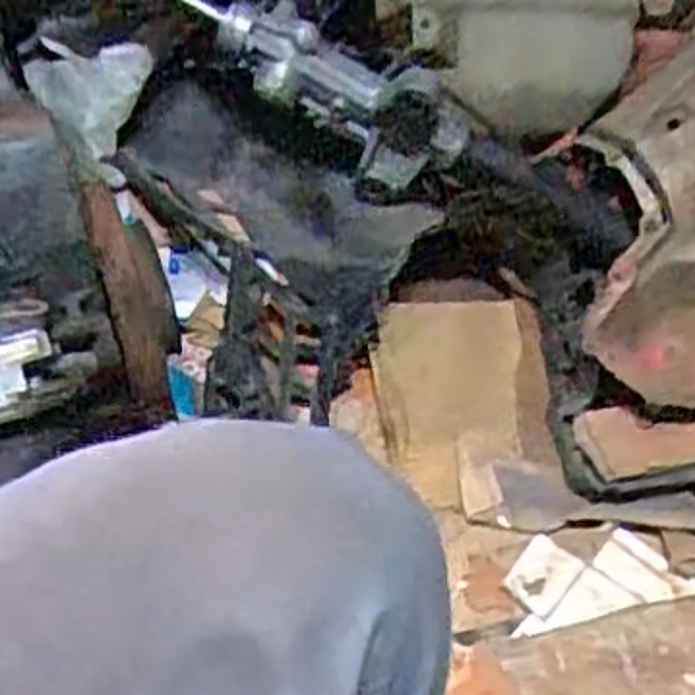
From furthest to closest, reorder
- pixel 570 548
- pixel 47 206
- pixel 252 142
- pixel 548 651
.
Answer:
pixel 252 142
pixel 570 548
pixel 548 651
pixel 47 206

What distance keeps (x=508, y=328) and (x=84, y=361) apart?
17.25 inches

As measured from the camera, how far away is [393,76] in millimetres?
922

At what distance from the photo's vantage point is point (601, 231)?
994 millimetres

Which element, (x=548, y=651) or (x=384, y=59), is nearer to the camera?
(x=548, y=651)

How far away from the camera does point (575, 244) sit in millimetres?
1003

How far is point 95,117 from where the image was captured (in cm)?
105.3

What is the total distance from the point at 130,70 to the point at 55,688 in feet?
2.54

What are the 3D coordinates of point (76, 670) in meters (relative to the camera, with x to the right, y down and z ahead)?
(-0.074, 0.088, 0.291)

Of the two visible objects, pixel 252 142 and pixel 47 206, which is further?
pixel 252 142

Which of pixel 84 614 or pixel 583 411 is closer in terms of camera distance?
pixel 84 614

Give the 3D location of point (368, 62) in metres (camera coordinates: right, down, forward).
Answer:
(0.017, -0.229, 0.919)

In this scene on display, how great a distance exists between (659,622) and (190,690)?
2.109 feet

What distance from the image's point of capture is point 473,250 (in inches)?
38.98

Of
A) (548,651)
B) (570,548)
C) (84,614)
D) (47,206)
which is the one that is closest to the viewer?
(84,614)

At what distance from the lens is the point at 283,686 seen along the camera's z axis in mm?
282

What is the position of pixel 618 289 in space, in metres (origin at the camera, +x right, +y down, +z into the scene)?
(0.235, -0.049, 0.973)

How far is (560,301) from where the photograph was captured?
100.4 centimetres

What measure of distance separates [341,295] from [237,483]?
672 millimetres

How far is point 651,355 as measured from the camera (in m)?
0.99

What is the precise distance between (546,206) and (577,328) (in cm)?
11.1

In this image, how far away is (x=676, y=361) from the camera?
0.99 meters

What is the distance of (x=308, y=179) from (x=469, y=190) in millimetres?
145
